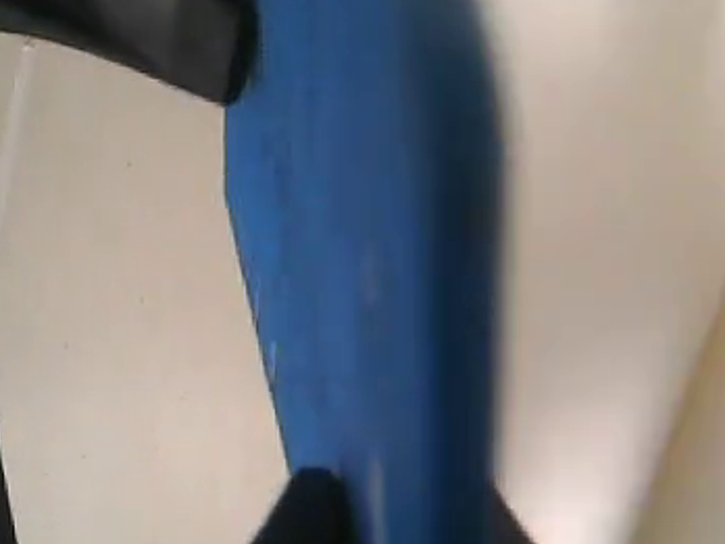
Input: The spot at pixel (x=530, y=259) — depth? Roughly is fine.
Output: About 20 centimeters
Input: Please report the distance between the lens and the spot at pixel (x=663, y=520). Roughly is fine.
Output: About 18 centimeters
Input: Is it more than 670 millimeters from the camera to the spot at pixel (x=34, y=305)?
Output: No
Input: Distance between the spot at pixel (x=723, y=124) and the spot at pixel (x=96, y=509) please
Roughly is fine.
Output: About 25 centimeters
